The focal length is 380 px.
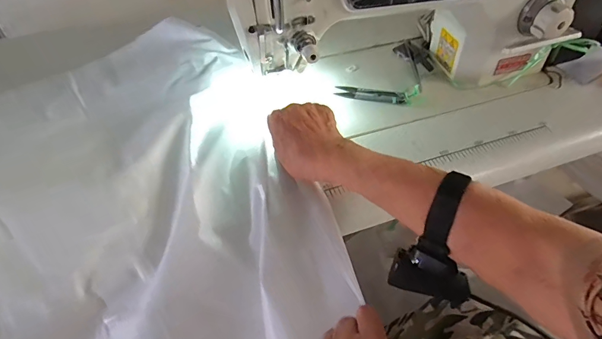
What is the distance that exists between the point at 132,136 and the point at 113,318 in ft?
0.621

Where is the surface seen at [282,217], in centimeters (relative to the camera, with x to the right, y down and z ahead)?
(-1.8, 5.0, 40.7)

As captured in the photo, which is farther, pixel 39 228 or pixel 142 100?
pixel 142 100

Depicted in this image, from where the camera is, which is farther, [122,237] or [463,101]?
[463,101]

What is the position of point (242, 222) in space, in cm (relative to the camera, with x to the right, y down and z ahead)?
(-6.0, 5.6, 41.6)

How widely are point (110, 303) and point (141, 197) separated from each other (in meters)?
0.100

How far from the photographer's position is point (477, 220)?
303 mm

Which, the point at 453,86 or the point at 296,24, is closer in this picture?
the point at 296,24

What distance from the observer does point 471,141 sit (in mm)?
457

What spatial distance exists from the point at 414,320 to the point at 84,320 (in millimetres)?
436

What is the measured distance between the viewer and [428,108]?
0.491 metres

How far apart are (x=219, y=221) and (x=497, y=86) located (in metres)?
0.414

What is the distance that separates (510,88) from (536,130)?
8.1 cm

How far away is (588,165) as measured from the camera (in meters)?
0.679

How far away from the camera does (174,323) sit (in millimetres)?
359

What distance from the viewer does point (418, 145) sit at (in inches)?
17.83

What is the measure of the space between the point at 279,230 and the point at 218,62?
28.7cm

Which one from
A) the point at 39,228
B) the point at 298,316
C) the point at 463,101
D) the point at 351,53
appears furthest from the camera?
the point at 351,53

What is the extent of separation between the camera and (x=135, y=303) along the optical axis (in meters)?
0.375

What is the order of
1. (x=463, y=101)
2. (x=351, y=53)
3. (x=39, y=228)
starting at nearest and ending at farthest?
(x=39, y=228) < (x=463, y=101) < (x=351, y=53)

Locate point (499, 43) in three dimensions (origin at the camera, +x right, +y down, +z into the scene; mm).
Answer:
(255, -161, 463)

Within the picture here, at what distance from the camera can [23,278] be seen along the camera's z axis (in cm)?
37.3

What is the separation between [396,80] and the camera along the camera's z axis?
531 mm
